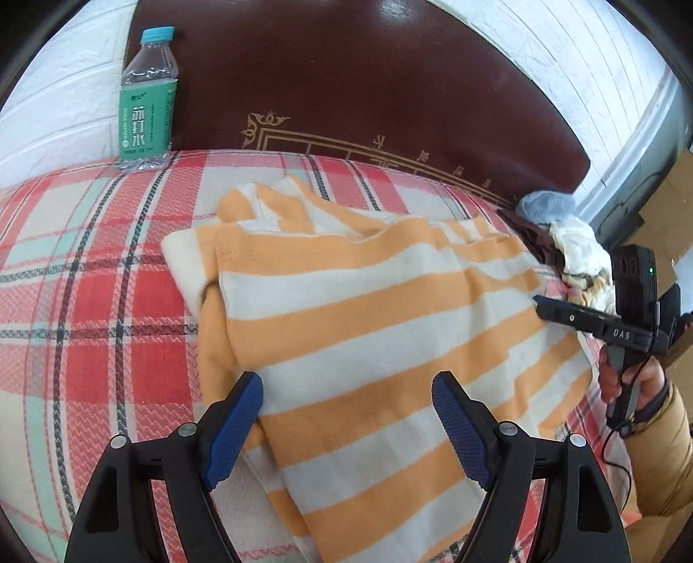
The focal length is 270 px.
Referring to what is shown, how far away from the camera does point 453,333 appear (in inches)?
6.64

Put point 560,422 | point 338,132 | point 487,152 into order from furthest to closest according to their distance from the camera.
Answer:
point 487,152
point 338,132
point 560,422

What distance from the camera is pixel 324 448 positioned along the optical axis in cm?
11.1

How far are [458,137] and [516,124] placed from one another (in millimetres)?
116

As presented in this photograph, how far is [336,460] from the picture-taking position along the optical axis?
0.362 ft

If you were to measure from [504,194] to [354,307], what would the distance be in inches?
17.90

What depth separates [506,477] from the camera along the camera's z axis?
0.050 m

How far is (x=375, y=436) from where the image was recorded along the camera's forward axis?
0.121 meters

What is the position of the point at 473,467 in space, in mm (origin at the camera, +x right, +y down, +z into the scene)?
(40, 53, 67)

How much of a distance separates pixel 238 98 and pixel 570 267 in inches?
21.13

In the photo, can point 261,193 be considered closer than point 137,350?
No

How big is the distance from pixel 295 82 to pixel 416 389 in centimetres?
29.6

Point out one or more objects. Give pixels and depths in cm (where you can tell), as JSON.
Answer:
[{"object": "water bottle", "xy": [145, 100]}, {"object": "orange-and-white striped shirt", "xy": [368, 303], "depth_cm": 15.5}, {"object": "dark red headboard", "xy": [368, 87], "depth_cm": 22.3}]

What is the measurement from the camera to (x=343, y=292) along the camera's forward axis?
152 millimetres

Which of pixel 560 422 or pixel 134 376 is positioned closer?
pixel 134 376

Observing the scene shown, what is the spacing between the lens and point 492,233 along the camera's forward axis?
0.988ft

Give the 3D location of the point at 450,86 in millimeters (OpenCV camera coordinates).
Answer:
(127, -269, 230)

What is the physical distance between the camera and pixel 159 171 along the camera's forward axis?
17.7 centimetres
